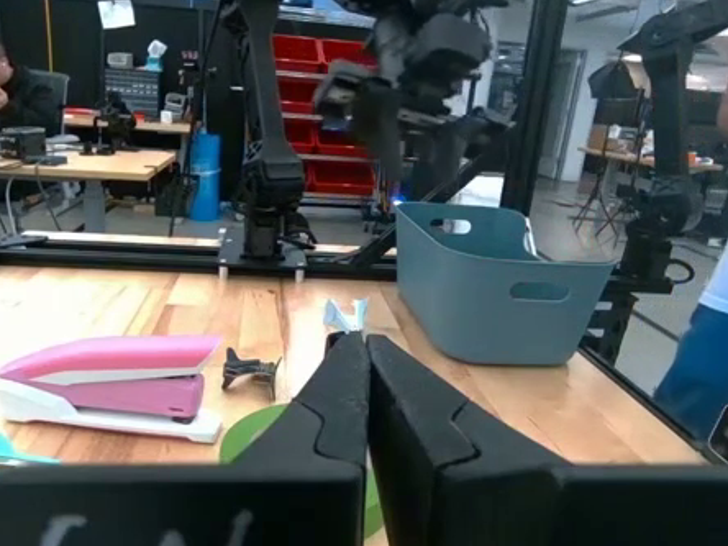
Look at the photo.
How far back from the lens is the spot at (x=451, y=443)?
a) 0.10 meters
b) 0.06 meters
b
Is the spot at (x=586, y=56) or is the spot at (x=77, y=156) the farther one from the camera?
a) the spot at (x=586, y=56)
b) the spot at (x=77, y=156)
a
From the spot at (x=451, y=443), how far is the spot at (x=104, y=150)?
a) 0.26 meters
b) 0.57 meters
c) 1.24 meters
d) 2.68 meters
d
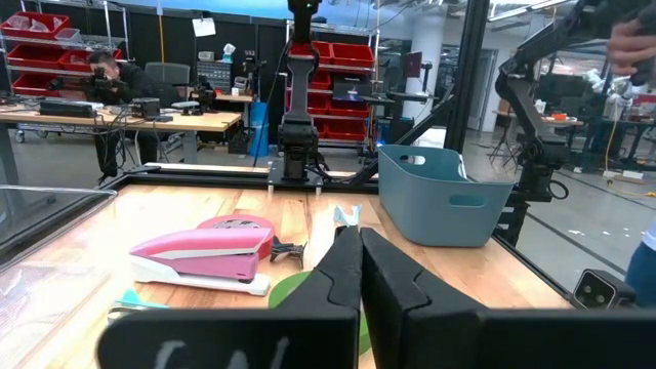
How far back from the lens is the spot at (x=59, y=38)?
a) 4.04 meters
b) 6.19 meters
a
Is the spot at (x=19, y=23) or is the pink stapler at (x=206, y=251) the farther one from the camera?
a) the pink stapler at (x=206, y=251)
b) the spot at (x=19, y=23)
b
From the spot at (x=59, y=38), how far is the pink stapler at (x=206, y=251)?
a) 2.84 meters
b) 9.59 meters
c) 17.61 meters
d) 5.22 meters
d
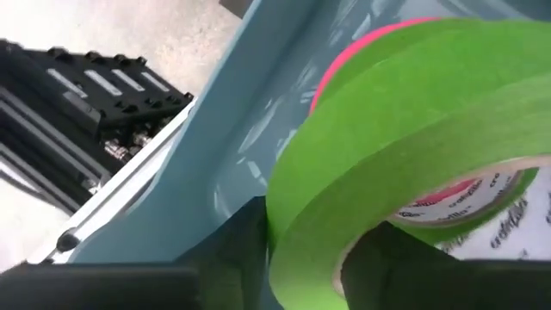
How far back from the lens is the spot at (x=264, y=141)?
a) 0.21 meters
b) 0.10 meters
a
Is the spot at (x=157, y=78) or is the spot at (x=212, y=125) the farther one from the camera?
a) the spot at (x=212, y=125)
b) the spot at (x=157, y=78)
b
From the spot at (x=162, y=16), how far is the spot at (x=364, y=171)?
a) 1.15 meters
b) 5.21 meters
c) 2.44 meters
a
